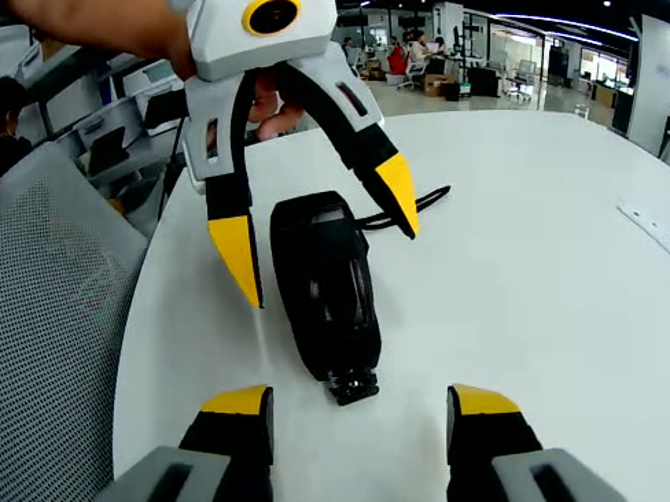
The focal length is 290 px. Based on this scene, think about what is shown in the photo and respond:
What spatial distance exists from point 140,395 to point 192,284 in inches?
4.32

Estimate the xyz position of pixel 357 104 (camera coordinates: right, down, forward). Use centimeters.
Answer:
(1.1, -8.2, 14.8)

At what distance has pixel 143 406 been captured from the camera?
0.147 metres

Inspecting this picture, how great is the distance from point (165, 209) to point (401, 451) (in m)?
0.405

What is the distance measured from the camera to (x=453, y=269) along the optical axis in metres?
0.211

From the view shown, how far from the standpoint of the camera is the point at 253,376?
0.539 feet

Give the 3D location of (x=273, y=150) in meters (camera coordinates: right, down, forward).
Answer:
(-0.106, -0.171, 0.467)

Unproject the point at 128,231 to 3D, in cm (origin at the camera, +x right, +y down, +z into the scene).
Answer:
(-25.3, -2.4, 28.8)

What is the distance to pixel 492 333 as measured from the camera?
0.532 feet

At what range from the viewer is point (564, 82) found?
359.3 cm

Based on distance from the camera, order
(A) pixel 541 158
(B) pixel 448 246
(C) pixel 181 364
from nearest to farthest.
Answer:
1. (C) pixel 181 364
2. (B) pixel 448 246
3. (A) pixel 541 158

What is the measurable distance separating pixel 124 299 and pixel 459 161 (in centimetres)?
44.2

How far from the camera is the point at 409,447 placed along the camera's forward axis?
0.393 feet

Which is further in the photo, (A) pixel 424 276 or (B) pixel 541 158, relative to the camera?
(B) pixel 541 158

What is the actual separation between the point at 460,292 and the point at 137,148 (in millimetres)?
1299

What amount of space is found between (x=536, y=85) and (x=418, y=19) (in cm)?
278.2

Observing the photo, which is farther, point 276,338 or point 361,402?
point 276,338

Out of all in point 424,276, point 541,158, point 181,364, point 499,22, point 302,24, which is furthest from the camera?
point 499,22

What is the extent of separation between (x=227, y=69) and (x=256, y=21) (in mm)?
32

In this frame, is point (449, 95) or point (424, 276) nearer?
point (424, 276)

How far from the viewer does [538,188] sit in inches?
11.47

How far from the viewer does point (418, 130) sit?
1.536 ft

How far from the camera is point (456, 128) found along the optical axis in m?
0.476
